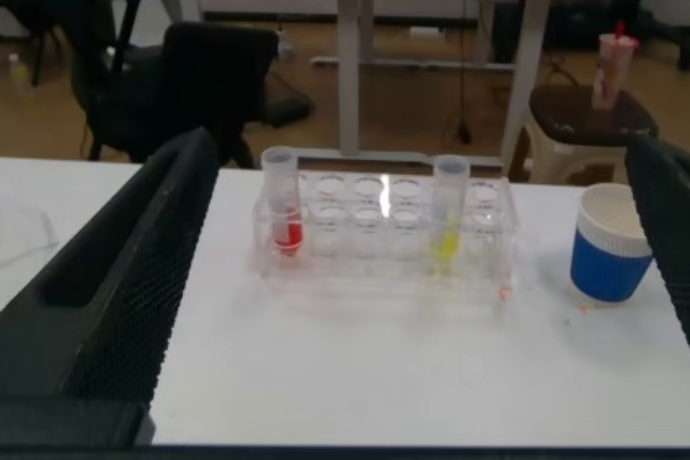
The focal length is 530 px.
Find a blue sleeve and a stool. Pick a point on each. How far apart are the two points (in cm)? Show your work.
Blue sleeve: pixel (610, 245), depth ≈ 43.5 cm
Stool: pixel (591, 118), depth ≈ 132.1 cm
Offset in the image plane ≈ 38.6 cm
Depth offset = 132.1 − 43.5 = 88.6 cm
Straight-line distance = √(offset in the image plane² + depth offset²) = √(38.6² + 88.6²) = 96.6 cm
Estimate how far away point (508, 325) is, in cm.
46.0
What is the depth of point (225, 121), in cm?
122.9
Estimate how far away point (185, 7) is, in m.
2.14
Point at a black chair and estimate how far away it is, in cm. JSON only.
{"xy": [183, 75], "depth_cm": 112.9}
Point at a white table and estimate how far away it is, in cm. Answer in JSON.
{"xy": [402, 361], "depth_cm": 42.9}
